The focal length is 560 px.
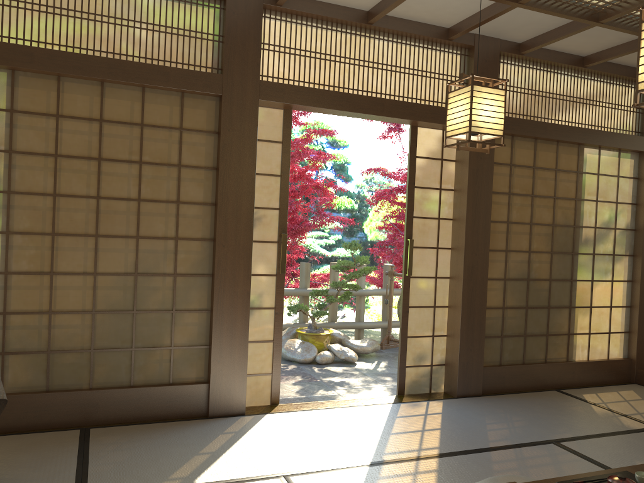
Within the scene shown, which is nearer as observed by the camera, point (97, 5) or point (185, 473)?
point (185, 473)

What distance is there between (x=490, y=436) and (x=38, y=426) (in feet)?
9.58

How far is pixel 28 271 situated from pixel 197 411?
144 cm

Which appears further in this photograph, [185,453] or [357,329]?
[357,329]

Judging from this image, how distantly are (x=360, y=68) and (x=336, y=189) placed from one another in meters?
3.84

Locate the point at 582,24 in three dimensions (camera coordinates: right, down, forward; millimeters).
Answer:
(1924, -1599, 4116)

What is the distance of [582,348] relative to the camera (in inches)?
206

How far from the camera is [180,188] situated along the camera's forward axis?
3.82 m

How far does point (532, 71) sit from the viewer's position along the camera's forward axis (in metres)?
4.90

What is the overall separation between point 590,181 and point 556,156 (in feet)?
1.53

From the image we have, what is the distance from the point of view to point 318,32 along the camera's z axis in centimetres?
415

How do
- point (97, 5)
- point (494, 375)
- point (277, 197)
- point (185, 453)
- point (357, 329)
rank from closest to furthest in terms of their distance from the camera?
point (185, 453) → point (97, 5) → point (277, 197) → point (494, 375) → point (357, 329)

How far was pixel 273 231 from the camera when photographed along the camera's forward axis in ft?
13.7

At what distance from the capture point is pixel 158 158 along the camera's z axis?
3.76m

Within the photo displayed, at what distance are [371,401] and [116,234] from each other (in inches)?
90.8

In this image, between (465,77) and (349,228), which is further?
(349,228)

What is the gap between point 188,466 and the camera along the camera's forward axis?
306 cm

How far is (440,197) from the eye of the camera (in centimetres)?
472

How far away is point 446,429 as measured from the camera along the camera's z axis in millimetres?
3833

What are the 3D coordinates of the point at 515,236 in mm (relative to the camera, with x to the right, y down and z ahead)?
(1697, -41, 4894)

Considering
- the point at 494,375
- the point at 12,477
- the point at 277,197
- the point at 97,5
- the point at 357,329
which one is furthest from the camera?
the point at 357,329

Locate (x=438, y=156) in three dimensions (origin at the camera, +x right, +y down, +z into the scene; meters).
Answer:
(0.98, -0.72, 4.70)

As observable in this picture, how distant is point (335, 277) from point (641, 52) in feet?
17.9
